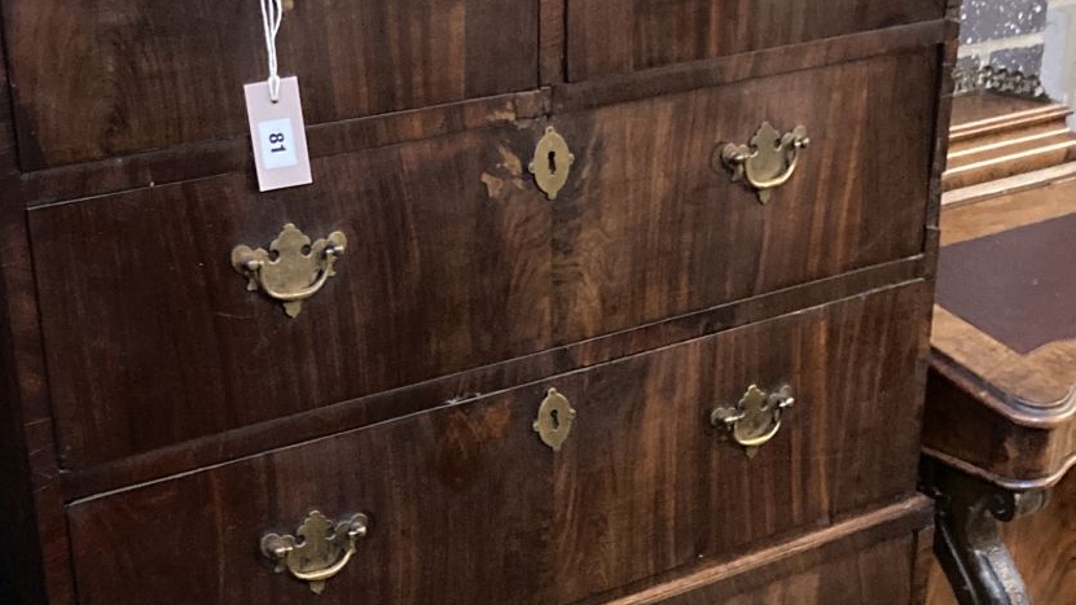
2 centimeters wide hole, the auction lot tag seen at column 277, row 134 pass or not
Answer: nope
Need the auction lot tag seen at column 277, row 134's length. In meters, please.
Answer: 0.09 meters
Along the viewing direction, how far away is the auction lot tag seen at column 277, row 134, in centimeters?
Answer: 213 centimeters
